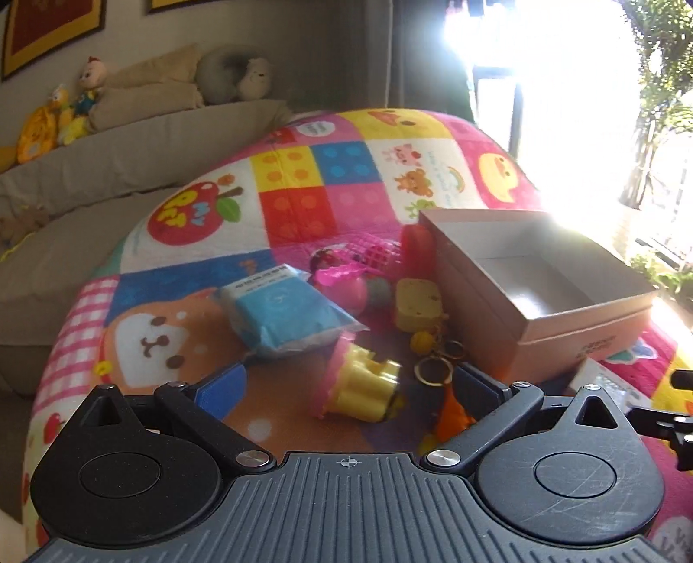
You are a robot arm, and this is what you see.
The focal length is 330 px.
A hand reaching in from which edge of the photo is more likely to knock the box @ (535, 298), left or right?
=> right
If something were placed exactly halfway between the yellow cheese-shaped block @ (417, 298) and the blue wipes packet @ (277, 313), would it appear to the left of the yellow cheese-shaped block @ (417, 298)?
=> yes
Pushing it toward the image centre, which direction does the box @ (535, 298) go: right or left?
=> left
